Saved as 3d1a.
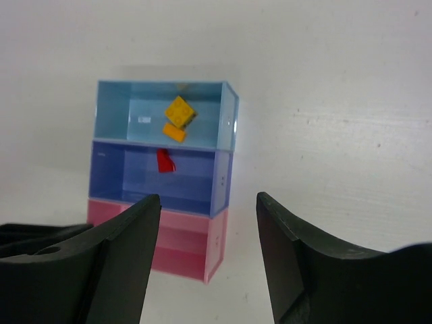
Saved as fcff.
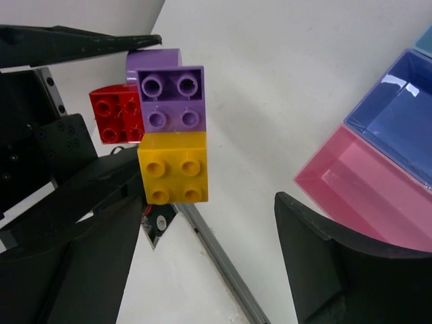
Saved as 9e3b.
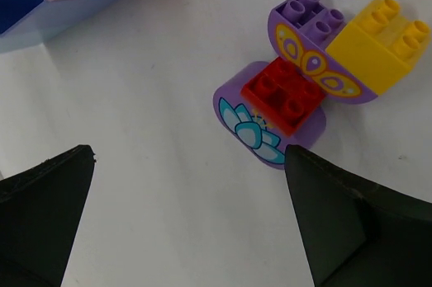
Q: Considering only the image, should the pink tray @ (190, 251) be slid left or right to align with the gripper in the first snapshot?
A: right
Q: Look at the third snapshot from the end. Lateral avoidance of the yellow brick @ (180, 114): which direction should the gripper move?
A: right
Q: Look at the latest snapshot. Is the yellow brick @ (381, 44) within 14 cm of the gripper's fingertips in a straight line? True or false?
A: true
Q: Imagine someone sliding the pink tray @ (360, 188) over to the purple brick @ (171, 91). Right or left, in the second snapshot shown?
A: left
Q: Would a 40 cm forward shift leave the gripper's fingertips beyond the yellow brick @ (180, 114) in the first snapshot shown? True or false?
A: true
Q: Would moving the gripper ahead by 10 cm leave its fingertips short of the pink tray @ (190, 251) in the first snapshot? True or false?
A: false
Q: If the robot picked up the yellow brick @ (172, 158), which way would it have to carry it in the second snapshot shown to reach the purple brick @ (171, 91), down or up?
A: up
